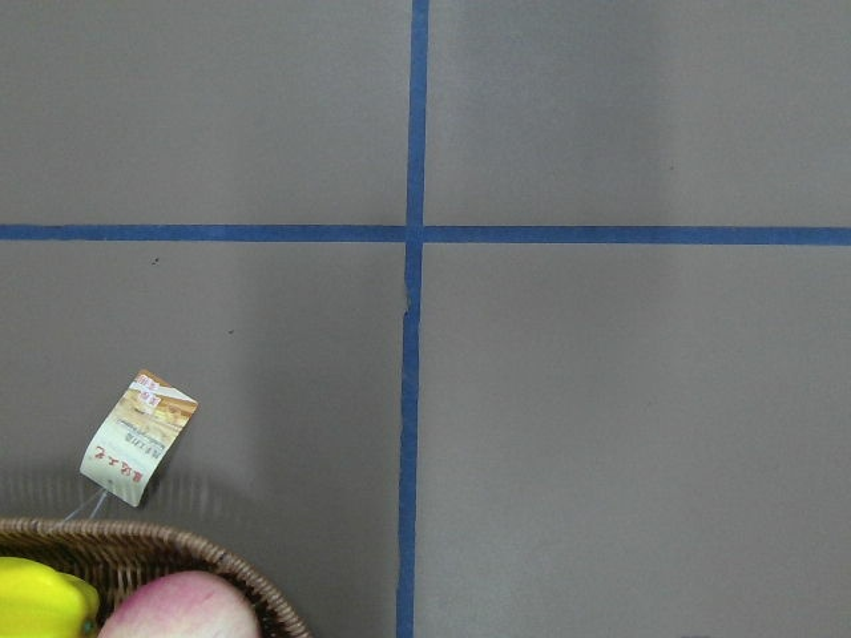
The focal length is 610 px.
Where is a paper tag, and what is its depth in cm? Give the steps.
Position in the image: (138, 437)
Endpoints: (105, 489), (167, 384)
Span in the image = sqrt((167 - 105)^2 + (489 - 384)^2) = 122 px
Real span: about 7.2 cm
Distance from the camera = focal length * real span / span in the image = 610 * 7.2 / 122 = 36.0 cm
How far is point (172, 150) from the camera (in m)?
0.379
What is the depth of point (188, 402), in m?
0.370
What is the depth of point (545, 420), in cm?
35.2
